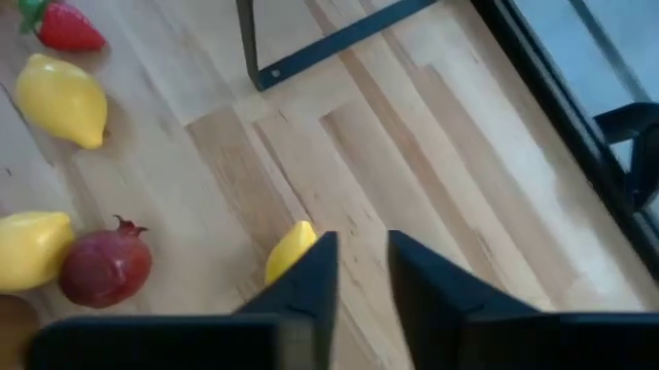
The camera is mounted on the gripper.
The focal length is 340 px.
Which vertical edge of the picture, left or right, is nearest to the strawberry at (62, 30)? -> left
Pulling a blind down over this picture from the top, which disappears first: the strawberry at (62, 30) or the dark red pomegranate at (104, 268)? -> the strawberry
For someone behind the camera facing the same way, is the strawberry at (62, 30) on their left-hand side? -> yes
